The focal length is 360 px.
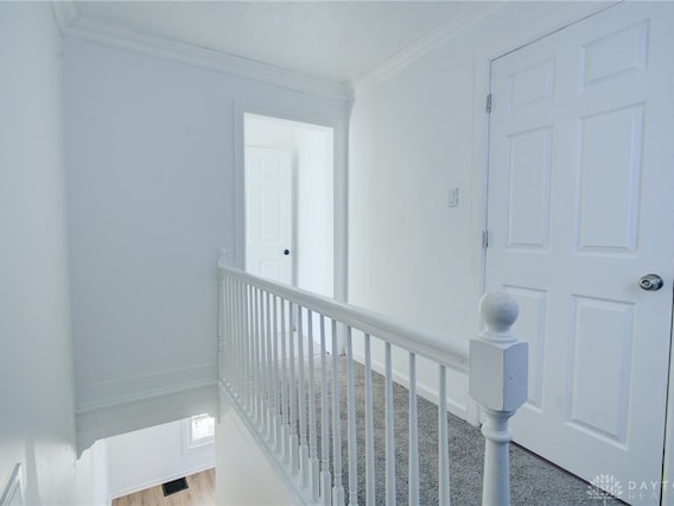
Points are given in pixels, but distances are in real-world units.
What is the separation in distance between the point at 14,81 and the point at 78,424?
6.44 ft

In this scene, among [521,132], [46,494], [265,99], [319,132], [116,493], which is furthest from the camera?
[116,493]

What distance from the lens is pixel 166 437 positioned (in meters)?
4.90

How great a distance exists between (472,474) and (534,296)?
828mm

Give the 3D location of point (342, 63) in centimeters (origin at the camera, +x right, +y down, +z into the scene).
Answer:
(4, -132, 254)

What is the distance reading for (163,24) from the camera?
6.90ft

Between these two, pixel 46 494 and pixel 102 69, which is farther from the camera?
pixel 102 69

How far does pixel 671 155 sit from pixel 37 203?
2294mm

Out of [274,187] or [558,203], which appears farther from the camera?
[274,187]

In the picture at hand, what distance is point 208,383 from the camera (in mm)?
2548

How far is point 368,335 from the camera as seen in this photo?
1.02 m

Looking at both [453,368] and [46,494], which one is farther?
[46,494]

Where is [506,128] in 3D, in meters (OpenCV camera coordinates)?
(0.82, -0.60, 1.76)

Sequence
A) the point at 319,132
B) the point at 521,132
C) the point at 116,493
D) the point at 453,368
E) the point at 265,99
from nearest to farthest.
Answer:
the point at 453,368
the point at 521,132
the point at 265,99
the point at 319,132
the point at 116,493

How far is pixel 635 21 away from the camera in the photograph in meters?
1.30

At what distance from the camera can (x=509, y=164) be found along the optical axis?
1.76 metres

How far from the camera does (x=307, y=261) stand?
12.2 ft

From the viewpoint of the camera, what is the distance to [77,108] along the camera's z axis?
2114mm

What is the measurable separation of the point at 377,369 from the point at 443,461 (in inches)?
77.1

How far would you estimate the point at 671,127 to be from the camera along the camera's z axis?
48.4 inches

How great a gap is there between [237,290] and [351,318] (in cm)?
127

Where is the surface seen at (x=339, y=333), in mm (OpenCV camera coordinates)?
(26, 647, 2935)

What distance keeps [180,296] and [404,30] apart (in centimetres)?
216
